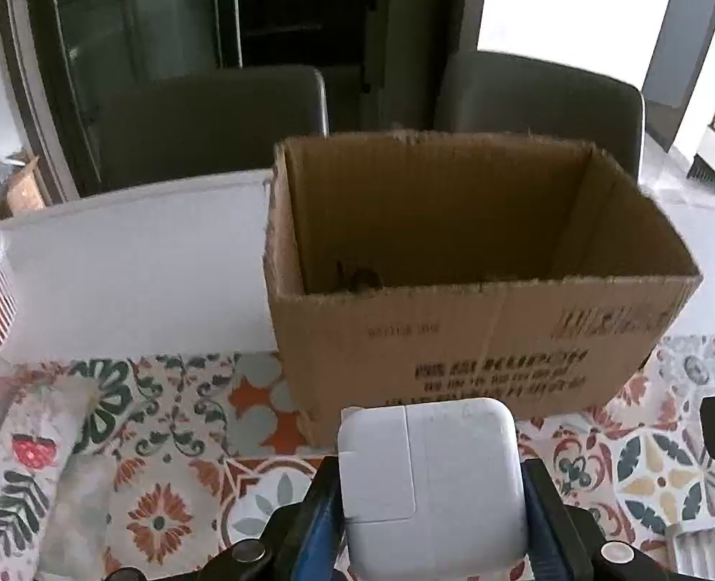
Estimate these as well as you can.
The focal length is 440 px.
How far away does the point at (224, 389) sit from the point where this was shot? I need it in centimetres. ~32.9 centimetres
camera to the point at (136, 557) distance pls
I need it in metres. ~0.234 metres
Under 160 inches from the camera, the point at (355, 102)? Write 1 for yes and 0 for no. 1
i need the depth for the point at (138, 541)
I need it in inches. ~9.5 inches
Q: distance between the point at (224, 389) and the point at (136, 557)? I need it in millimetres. ~146 millimetres
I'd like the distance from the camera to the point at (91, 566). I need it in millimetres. ~227 millimetres
